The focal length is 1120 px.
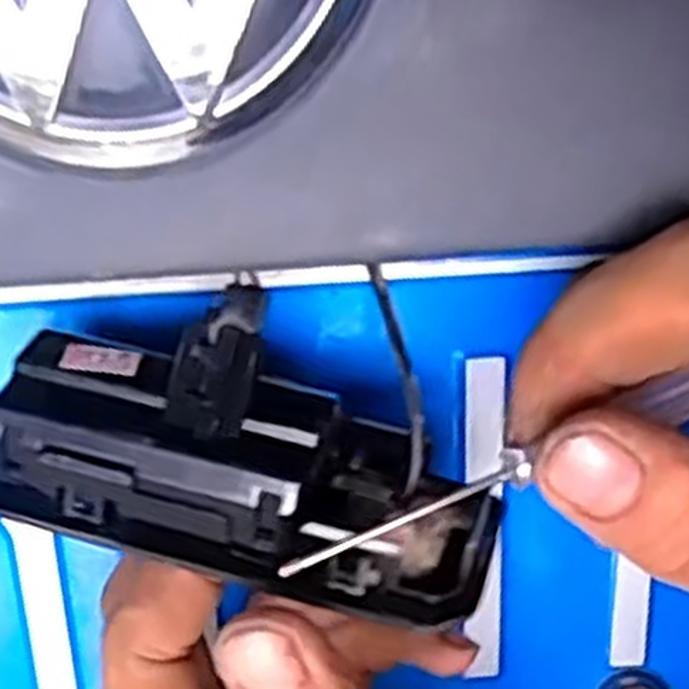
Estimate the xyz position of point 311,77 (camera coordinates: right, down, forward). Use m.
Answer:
(-0.005, -0.041, 0.186)

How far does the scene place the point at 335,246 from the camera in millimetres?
198

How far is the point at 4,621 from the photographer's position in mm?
282

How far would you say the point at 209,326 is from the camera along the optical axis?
221 mm

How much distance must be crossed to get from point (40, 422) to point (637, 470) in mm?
113

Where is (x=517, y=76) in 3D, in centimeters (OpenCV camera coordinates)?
(2.8, -4.2, 18.9)

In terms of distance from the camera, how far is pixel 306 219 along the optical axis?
7.67 inches

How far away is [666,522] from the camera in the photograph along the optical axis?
7.23 inches

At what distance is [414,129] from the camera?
0.626ft

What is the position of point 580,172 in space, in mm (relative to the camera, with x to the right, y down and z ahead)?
(40, -28, 197)

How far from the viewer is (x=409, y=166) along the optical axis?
0.634 ft

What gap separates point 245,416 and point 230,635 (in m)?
0.043

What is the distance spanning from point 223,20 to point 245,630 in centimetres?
12.2

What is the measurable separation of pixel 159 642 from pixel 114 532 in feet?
0.085

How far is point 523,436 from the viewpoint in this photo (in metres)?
0.198

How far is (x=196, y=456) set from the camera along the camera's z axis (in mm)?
213
